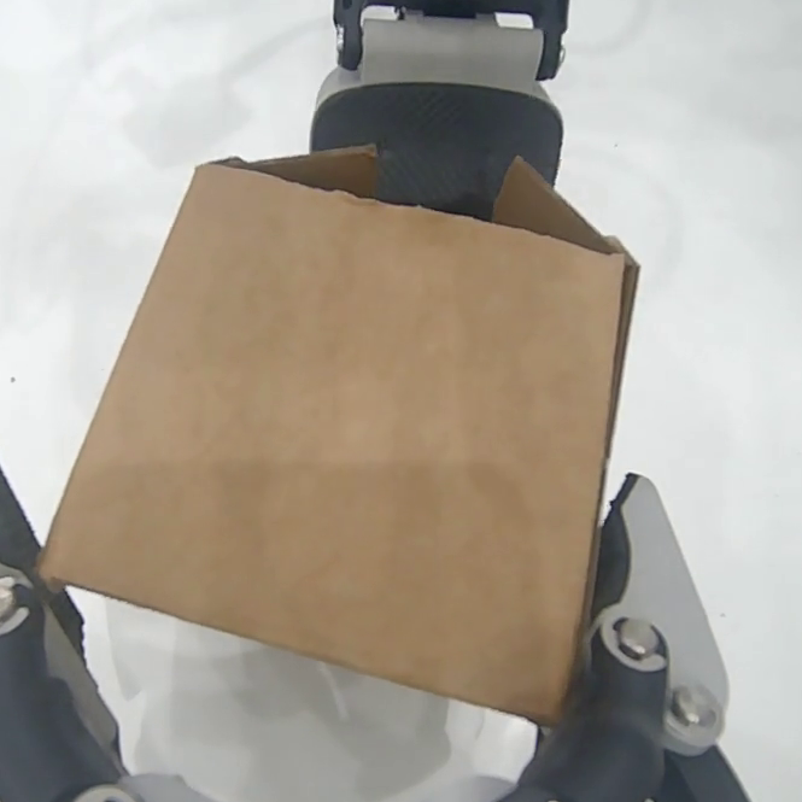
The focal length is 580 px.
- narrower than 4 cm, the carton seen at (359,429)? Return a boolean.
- false
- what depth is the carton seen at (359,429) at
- 9.0 cm
